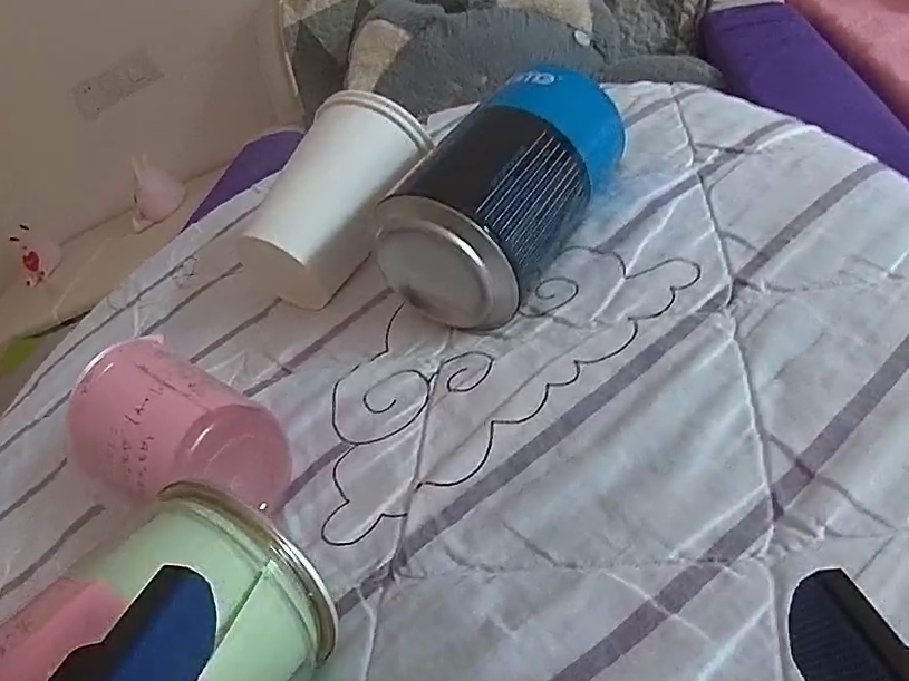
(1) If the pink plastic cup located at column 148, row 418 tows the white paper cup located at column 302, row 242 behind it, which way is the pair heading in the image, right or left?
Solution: Left.
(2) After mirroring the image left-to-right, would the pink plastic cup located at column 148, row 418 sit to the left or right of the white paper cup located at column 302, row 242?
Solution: Right.
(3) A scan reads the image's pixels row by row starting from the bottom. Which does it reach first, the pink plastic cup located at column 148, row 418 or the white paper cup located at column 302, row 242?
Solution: The pink plastic cup.
